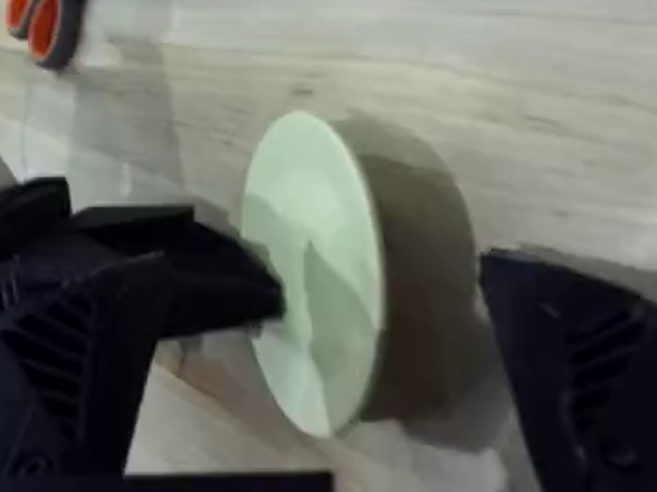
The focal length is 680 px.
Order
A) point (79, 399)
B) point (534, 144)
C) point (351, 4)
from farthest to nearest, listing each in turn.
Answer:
1. point (351, 4)
2. point (534, 144)
3. point (79, 399)

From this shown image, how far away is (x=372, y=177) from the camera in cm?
25.6

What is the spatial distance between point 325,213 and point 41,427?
130 millimetres

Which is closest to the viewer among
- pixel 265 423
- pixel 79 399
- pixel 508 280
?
pixel 79 399

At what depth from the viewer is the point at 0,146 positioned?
46.9 cm

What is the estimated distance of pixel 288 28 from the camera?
0.29 metres

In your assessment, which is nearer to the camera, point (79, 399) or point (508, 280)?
point (79, 399)

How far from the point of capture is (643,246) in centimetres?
19.3

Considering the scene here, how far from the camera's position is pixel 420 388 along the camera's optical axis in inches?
9.49

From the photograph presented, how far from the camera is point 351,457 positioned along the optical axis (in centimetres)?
26.1

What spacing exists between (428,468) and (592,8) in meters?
0.16

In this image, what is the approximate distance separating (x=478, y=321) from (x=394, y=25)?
11.2cm

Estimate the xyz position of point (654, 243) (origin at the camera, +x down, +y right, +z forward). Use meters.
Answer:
(-0.001, 0.091, 0.191)

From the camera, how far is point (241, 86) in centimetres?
30.5

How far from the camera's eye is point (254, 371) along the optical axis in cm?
29.7

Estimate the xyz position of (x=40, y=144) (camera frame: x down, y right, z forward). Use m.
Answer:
(-0.065, -0.184, 0.431)

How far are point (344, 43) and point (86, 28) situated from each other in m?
0.20

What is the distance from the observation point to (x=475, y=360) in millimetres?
227

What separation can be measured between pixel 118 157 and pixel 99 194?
0.086ft

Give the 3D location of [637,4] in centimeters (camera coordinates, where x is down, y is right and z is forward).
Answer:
(-7.0, 8.9, 19.4)

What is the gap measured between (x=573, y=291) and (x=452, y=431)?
87 millimetres

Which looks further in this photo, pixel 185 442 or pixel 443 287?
pixel 185 442

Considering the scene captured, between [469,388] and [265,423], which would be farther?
[265,423]
